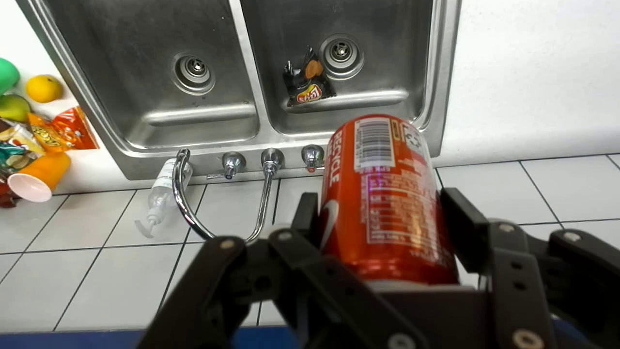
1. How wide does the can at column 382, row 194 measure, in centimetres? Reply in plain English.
The span of the can at column 382, row 194 from edge to edge is 4.9 centimetres.
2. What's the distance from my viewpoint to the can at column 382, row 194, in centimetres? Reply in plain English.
From where the picture was taken, the can at column 382, row 194 is about 13.7 centimetres away.
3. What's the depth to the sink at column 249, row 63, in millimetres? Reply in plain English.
The distance between the lens and the sink at column 249, row 63 is 747 millimetres.
